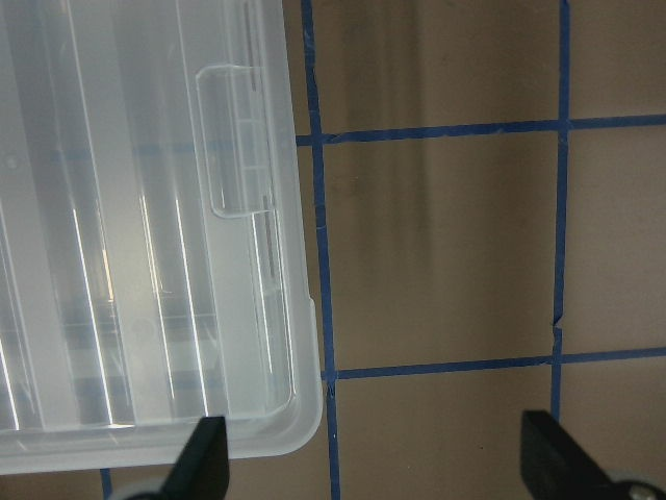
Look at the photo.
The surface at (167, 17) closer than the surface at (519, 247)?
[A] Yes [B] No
[A]
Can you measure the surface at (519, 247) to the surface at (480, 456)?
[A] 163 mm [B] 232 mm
[B]
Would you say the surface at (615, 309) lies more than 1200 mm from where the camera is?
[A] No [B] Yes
[A]
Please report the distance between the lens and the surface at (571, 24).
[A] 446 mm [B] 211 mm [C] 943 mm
[A]
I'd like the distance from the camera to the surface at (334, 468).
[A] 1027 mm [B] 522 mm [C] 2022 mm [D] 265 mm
[B]
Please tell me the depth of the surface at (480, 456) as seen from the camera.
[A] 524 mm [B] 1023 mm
[A]
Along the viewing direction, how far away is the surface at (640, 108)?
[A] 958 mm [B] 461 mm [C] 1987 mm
[B]
